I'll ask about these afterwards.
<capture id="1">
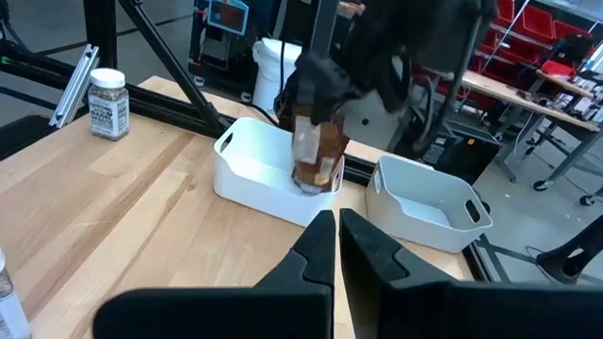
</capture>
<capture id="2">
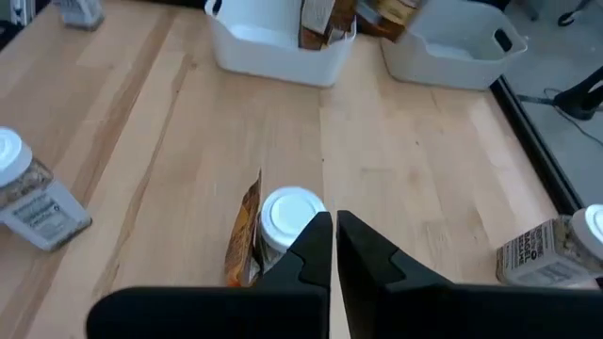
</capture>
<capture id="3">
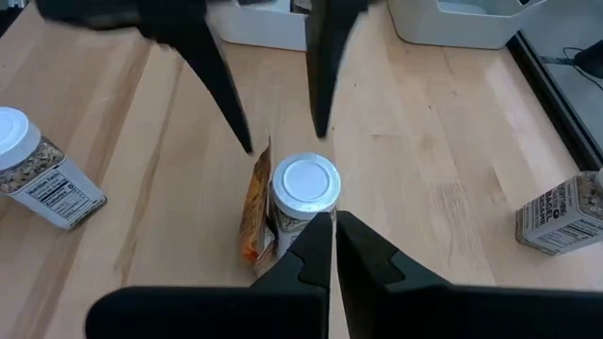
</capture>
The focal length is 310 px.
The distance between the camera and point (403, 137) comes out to 36.5 cm.
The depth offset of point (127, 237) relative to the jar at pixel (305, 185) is 7.6 cm.
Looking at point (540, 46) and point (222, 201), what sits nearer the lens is point (222, 201).
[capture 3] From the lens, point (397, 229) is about 30.1 cm away.
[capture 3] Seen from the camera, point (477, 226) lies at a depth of 31.2 cm.
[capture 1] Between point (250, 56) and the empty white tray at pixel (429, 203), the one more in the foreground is the empty white tray at pixel (429, 203).
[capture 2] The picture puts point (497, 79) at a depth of 50.5 cm.
